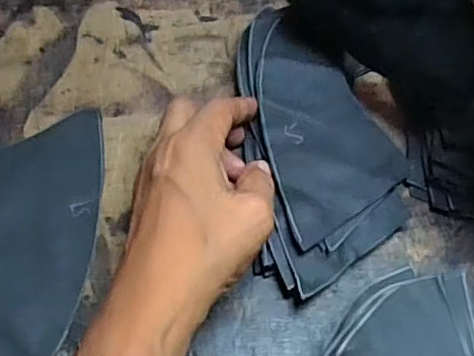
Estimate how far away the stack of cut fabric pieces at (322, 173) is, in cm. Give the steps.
Edge pixels: (267, 7), (306, 301)
Actual size: about 17.5 cm
Apparent size = sqrt((306 - 267)^2 + (301 - 7)^2) = 297 px
Focal length: about 600 px
Depth = focal length * actual size / apparent size = 600 * 17.5 / 297 = 35.4 cm
